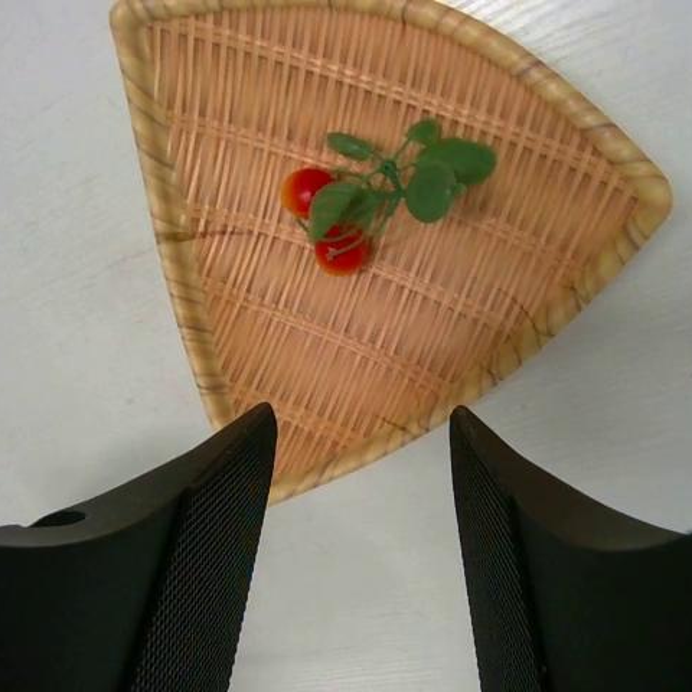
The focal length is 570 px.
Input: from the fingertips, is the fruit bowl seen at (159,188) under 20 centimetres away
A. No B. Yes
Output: B. Yes
